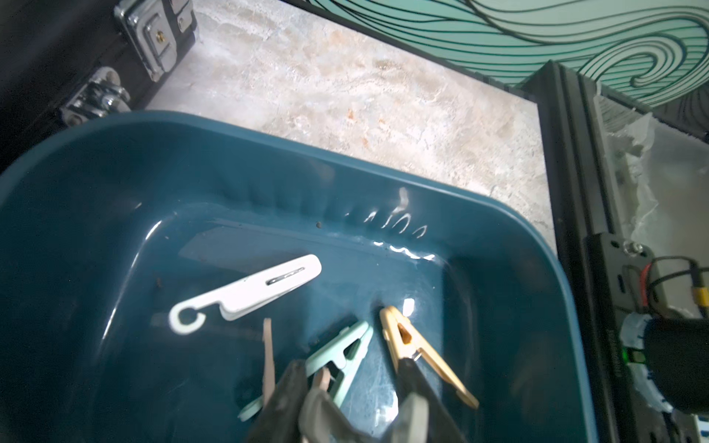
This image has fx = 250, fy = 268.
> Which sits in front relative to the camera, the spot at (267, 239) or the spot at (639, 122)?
the spot at (267, 239)
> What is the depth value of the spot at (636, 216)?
0.260 m
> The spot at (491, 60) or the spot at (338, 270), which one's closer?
the spot at (338, 270)
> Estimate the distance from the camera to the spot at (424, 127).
0.238 m
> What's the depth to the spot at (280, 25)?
0.228 m
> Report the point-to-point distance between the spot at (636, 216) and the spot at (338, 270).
0.324 m
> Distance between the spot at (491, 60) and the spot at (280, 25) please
0.274 m
